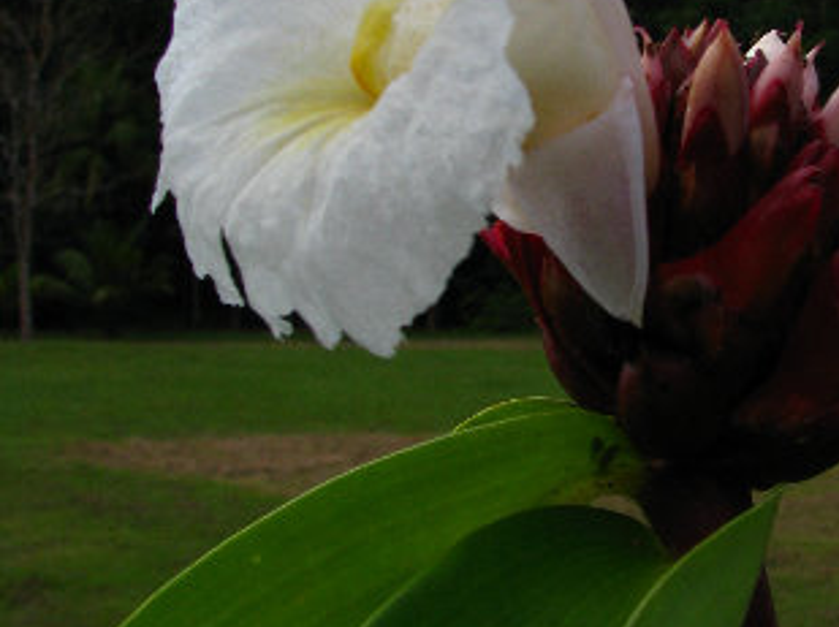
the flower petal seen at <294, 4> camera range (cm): 33.8
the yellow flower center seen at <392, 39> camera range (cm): 33.3
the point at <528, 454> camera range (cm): 33.7
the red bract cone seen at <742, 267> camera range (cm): 31.5
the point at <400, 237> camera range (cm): 29.6
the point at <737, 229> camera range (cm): 31.8
